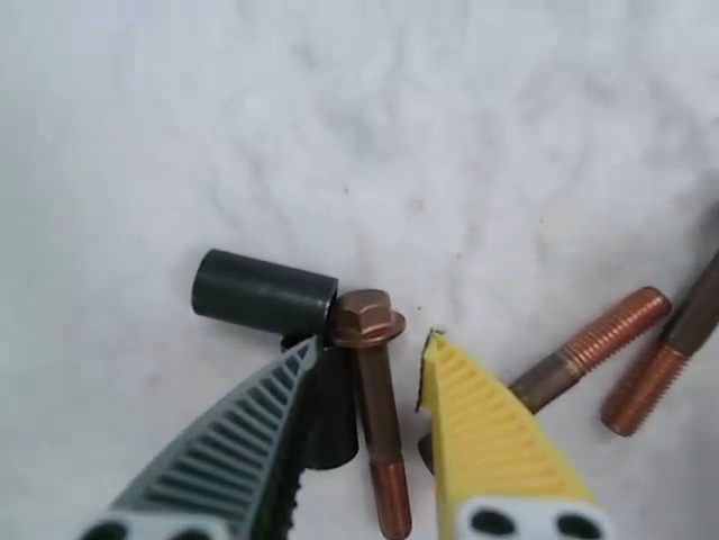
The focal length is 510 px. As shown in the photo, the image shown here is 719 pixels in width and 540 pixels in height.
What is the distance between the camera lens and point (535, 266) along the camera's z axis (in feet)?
0.44

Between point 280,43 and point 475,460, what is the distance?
0.11 m

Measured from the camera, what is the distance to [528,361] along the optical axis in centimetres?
14.0

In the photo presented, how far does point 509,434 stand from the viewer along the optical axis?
83mm

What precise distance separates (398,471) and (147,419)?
7.6cm

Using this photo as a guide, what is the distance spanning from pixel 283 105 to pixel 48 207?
7.2cm

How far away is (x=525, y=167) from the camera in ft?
0.43

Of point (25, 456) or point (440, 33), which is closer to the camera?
point (440, 33)

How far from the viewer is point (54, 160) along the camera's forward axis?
0.14m

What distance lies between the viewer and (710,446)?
14.1 cm

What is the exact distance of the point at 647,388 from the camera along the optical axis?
0.429ft

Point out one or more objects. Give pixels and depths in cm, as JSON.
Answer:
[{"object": "copper bolt", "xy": [373, 410], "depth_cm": 13.4}]

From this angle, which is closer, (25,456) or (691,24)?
(691,24)

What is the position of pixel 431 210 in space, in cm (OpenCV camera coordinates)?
(1.9, -1.6, 13.5)

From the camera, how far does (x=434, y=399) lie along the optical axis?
97 millimetres

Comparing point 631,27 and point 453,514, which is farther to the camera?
point 631,27

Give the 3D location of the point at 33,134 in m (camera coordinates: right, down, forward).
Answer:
(-0.090, -0.038, 0.139)

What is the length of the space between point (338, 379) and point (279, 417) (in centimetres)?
3.3
